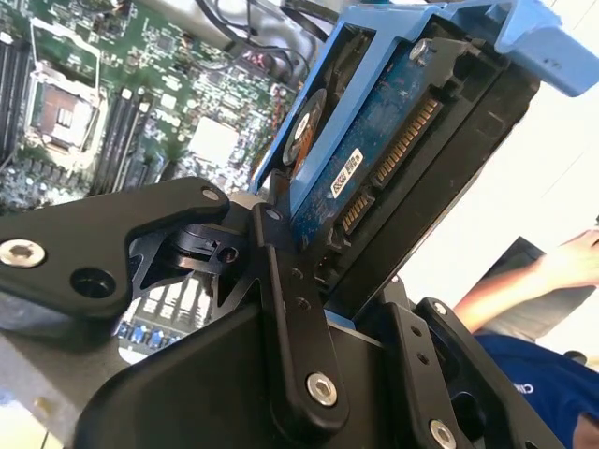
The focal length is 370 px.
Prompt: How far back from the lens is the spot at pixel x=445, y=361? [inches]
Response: 4.2 in

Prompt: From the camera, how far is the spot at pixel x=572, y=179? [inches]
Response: 20.3 in

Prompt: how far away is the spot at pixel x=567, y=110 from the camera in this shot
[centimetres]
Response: 45.6 cm

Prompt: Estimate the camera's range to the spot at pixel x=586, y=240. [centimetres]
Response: 70.0 cm

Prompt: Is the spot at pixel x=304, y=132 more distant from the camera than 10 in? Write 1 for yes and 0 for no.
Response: 0

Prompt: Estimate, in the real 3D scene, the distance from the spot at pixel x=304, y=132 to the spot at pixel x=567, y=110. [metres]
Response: 0.457 m

